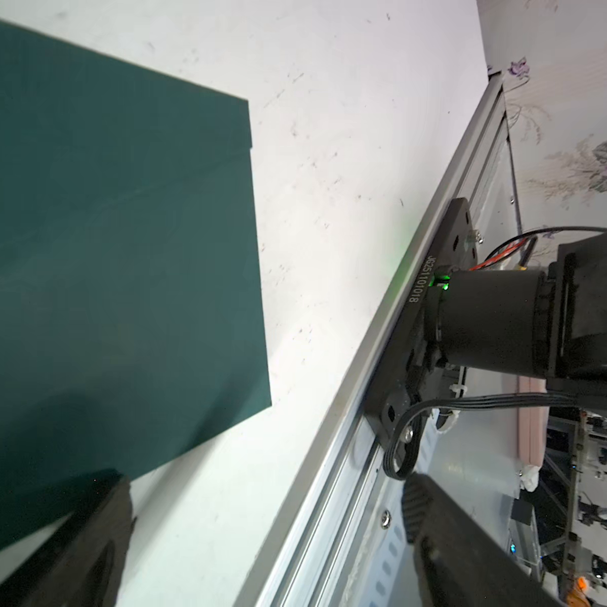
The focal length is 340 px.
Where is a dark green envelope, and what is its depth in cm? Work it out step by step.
Location: (52, 169)
Endpoints: (31, 33), (31, 530)
Apparent span = 530 − 33 = 497 px
Real span ≈ 10.9 cm
Distance from the camera = focal length × real span / apparent span = 340 × 10.9 / 497 = 7.5 cm
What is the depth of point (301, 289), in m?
0.15
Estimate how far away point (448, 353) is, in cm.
23.0
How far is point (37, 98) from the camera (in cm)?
7.9
